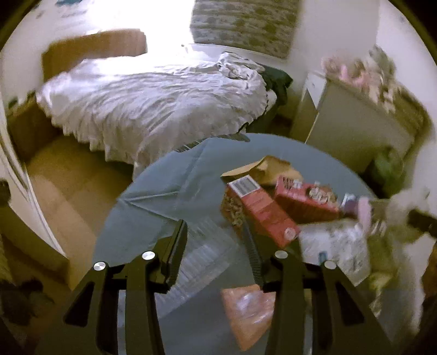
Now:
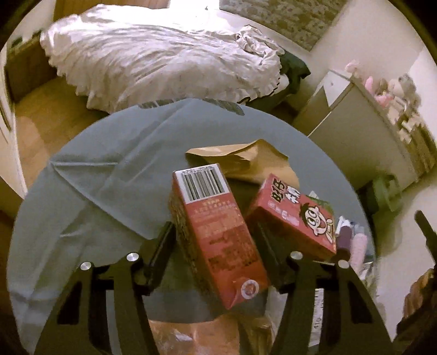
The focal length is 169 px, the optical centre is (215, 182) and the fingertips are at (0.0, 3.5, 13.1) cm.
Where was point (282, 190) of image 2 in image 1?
[290, 183]
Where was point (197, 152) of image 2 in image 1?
[229, 174]
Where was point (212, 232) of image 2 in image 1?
[259, 208]
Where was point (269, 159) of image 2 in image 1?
[277, 167]
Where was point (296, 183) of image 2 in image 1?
[300, 177]
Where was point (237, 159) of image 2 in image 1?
[256, 171]
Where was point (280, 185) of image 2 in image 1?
[288, 180]
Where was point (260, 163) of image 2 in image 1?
[271, 172]
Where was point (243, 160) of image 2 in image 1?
[260, 171]
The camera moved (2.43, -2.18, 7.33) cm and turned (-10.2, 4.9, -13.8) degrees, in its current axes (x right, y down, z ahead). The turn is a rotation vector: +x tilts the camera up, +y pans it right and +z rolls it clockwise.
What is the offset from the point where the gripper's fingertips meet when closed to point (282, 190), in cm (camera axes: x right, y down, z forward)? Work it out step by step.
Match in image 1: (290, 183)
Lens distortion: too large to triangulate
Depth ≈ 13.6 cm
Right of the camera ≈ 5.7 cm
Down from the camera ≈ 0.7 cm
From the fingertips = (right, down, depth) - fingertips = (5.7, 0.7, 13.6) - (0.0, 3.5, 13.1) = (5.7, -2.8, 0.5) cm
Between the fingers? no
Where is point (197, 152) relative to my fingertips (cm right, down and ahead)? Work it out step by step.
Match in image 1: (229, 174)
Lens distortion: small
Corrected for the turn = (229, 174) rotated by (10.2, -4.9, 13.8) degrees = (220, 146)
Shift in x = 220 - 197 = 23 px
Pixels from centre = 220 - 215 = 5 px
Depth = (focal length · move right - pixels from centre · move ahead) / shift = (169 · 2.43 - 5 · 7.33) / 23 = (410.67 - 36.65) / 23 = 374.02 / 23 = 16.3 cm
Right of the camera = (x - centre x) · depth / focal length = (197 - 215) · 16.3 / 169 = -1.7 cm
Down from the camera = (y - centre y) · depth / focal length = (152 - 182) · 16.3 / 169 = -2.9 cm
From the fingertips = (right, down, depth) - fingertips = (-1.7, -2.9, 16.3) - (0.0, 3.5, 13.1) = (-1.7, -6.4, 3.2) cm
Between the fingers? no
